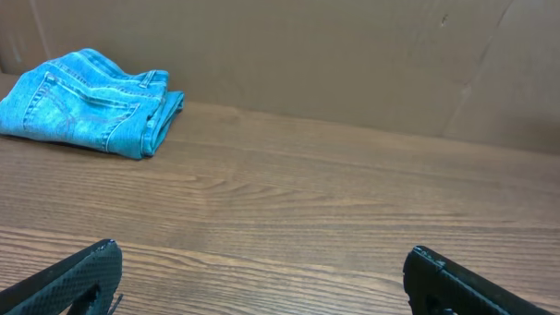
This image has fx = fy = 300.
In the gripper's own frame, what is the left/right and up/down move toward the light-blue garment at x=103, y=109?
Left: 24.2 centimetres, down: 6.8 centimetres

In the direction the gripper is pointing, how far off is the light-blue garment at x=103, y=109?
About 35.5 centimetres

